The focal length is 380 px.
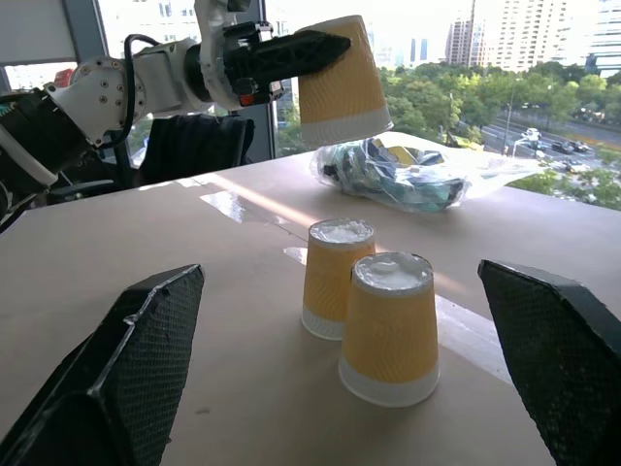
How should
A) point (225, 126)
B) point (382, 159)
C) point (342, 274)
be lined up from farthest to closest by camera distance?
point (225, 126), point (382, 159), point (342, 274)

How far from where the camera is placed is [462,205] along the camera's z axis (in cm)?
60.0

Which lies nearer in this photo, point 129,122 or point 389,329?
point 389,329

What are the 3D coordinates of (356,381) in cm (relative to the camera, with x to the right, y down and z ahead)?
(3.6, 10.3, 26.6)

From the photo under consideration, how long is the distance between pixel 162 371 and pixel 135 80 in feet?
1.01

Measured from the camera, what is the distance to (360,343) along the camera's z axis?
0.26 metres

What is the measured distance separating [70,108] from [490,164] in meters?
0.53

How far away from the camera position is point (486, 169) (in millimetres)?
557

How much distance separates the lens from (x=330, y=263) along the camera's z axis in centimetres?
30.1

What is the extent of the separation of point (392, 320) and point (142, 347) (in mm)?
198

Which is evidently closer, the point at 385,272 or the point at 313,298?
the point at 385,272

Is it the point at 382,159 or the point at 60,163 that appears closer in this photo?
the point at 60,163

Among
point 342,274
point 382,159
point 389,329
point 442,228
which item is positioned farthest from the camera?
point 382,159

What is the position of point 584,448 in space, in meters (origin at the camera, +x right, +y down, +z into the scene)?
(0.047, 0.036, 0.064)

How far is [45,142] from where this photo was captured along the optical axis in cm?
29.5

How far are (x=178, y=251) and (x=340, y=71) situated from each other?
0.979ft

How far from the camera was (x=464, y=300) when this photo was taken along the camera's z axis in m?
0.36

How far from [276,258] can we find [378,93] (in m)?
0.23

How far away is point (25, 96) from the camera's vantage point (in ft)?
0.96

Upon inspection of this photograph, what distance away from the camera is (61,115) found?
29.8 centimetres

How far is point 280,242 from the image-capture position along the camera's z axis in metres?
0.50

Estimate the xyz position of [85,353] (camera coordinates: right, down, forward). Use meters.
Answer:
(-0.036, 0.020, 0.062)
